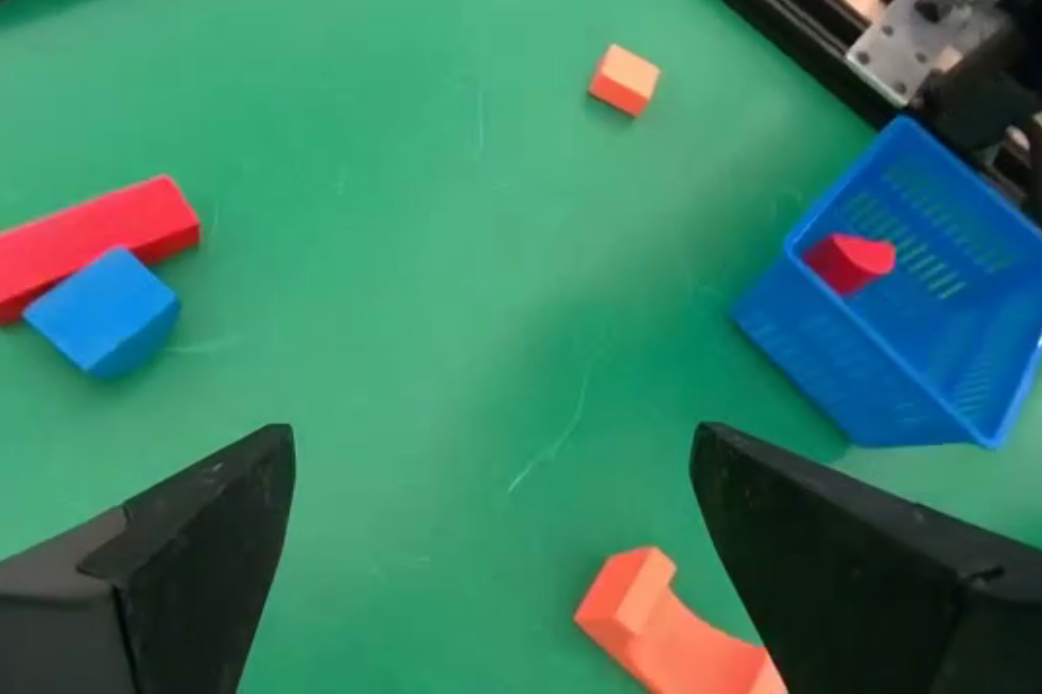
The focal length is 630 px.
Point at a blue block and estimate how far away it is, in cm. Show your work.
Position in the image: (107, 313)
Endpoints: (68, 356), (147, 270)
Size in pixels = sqrt((147 - 68)^2 + (356 - 270)^2) = 117 px
Real size ≈ 3.7 cm
Depth = focal length * real size / size in pixels = 630 * 3.7 / 117 = 19.9 cm
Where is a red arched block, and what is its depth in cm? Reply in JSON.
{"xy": [673, 652], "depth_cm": 21.3}
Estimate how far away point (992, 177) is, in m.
0.393
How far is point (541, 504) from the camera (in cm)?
23.6
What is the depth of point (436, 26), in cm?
33.1
